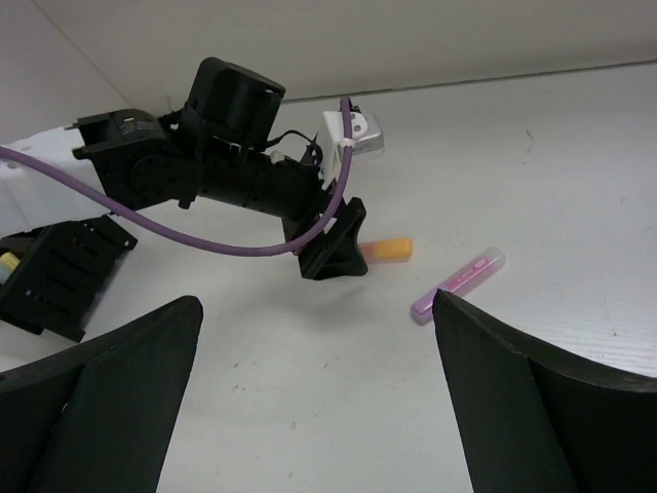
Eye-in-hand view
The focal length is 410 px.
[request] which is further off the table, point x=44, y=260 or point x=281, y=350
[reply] point x=44, y=260
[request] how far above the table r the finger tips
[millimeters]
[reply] ~289 millimeters
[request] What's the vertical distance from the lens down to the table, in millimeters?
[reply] ~413 millimeters
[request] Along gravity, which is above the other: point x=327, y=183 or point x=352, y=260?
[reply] point x=327, y=183
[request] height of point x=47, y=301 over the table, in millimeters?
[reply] ~78 millimeters
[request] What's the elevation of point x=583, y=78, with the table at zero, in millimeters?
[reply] ~0 millimeters
